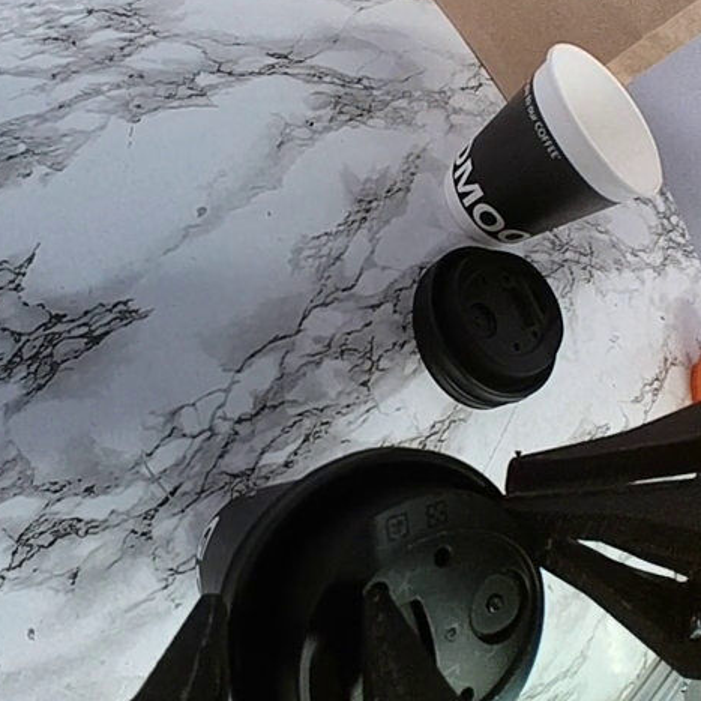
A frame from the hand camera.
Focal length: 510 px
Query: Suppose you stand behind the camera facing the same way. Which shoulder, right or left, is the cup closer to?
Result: right
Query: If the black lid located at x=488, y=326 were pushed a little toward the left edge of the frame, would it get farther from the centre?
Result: no
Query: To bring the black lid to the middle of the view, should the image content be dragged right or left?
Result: left
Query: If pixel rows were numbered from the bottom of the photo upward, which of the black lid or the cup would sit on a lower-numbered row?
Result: the black lid
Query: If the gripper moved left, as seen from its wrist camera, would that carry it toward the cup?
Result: no
